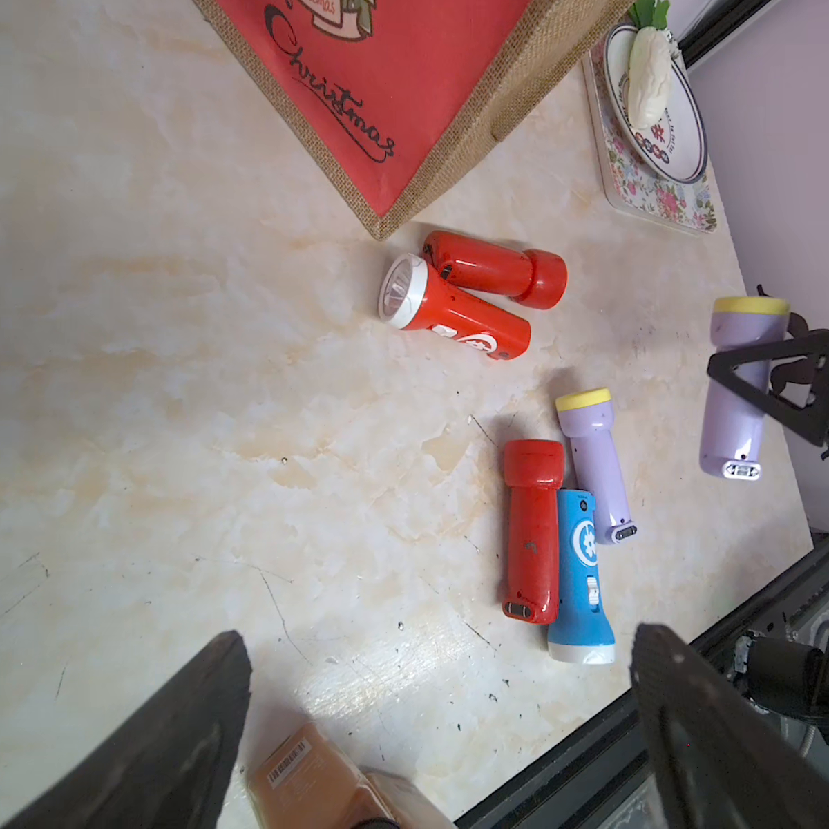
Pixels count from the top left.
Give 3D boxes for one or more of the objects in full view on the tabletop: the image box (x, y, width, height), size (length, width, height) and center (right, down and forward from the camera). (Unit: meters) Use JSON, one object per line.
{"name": "red flashlight", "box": [378, 254, 153, 106], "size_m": [0.116, 0.041, 0.047], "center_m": [0.028, -0.060, 0.336]}
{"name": "blue flashlight", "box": [547, 489, 69, 176], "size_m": [0.113, 0.030, 0.047], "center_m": [0.119, 0.112, 0.354]}
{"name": "red flashlight", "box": [502, 440, 63, 185], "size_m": [0.115, 0.035, 0.042], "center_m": [0.081, 0.078, 0.342]}

